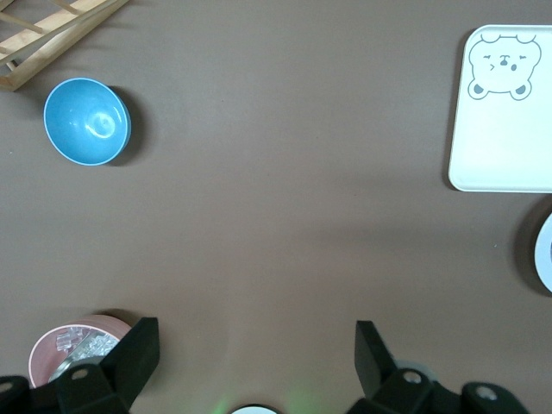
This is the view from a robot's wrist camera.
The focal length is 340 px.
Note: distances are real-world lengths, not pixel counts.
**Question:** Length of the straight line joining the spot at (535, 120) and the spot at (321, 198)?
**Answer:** Roughly 38.3 cm.

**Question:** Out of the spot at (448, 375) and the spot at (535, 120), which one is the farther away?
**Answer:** The spot at (448, 375).

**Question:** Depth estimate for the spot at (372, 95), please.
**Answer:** Roughly 55.9 cm.

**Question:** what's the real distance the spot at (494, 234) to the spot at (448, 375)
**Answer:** Roughly 30.1 cm.

